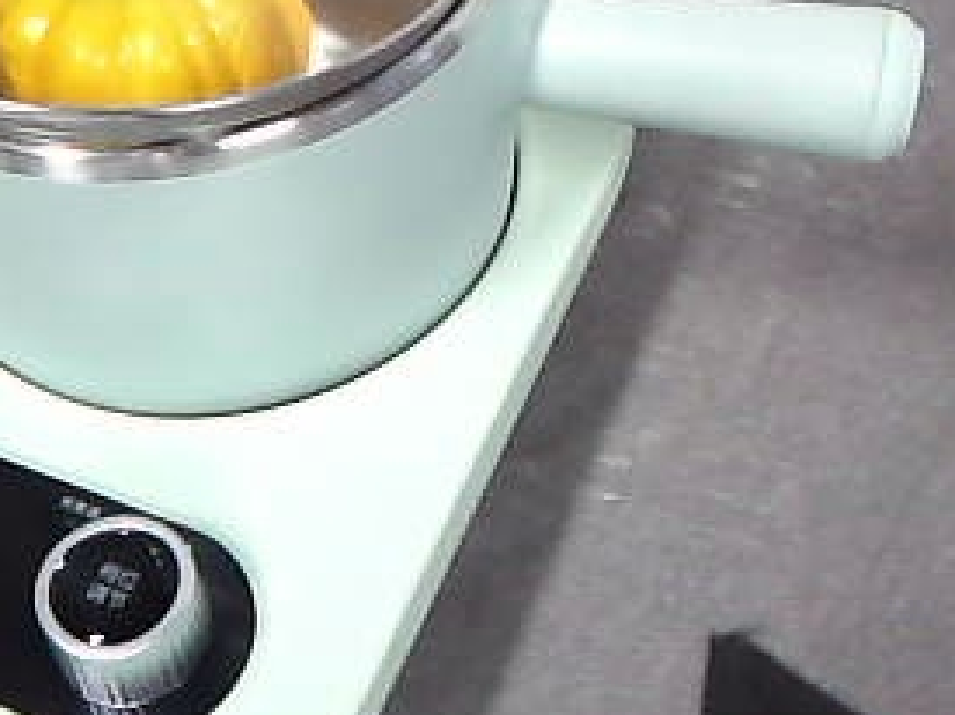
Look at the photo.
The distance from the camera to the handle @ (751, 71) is 12.6 inches.
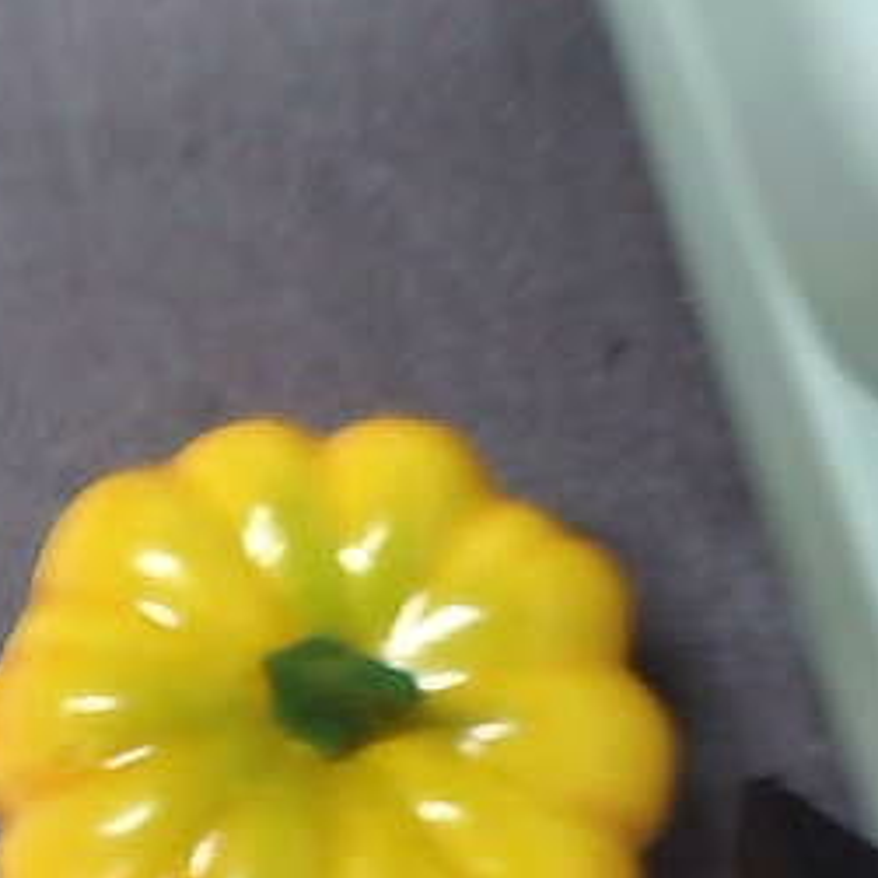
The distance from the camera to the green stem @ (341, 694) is 6.3 inches.
